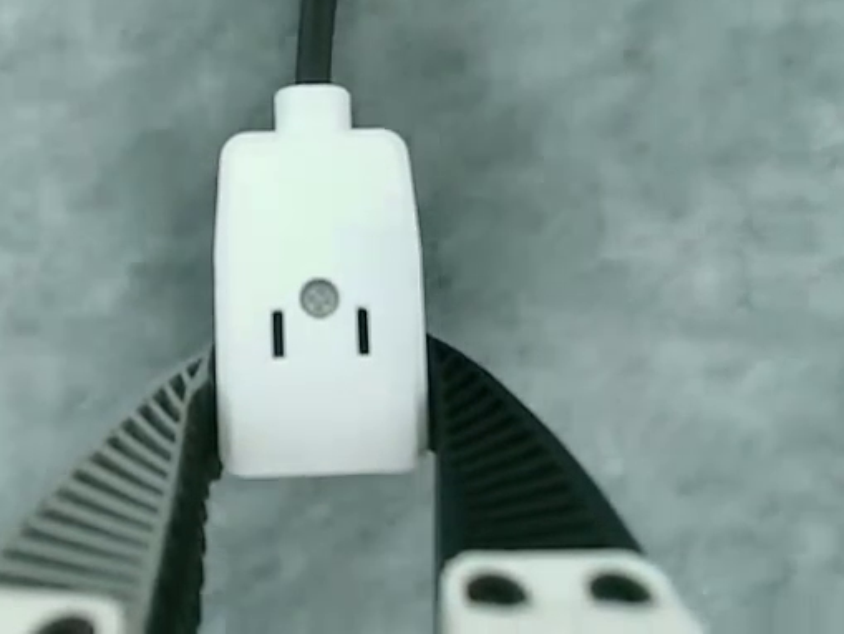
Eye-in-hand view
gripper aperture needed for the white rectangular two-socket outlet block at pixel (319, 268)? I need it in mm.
I'd say 28 mm.

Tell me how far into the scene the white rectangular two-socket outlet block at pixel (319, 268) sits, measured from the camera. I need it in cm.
Roughly 10.1 cm from the viewpoint.

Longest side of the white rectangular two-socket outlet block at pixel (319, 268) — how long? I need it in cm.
close to 5.3 cm

